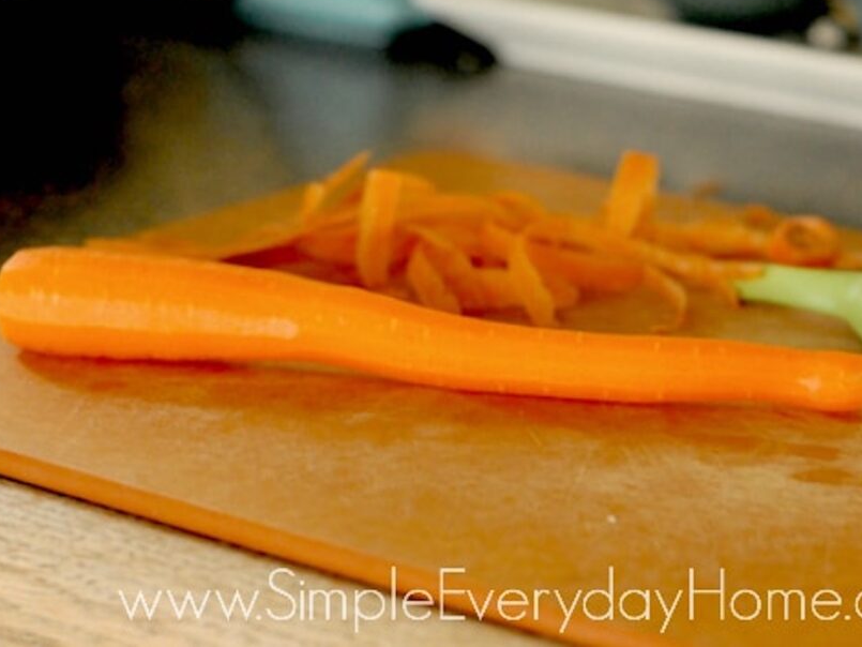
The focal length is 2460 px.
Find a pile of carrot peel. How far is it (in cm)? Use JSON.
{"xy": [516, 244], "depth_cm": 58.5}
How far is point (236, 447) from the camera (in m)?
0.504
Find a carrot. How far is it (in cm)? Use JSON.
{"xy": [383, 333], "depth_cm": 53.3}
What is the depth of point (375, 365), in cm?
53.4
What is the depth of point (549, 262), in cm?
59.5
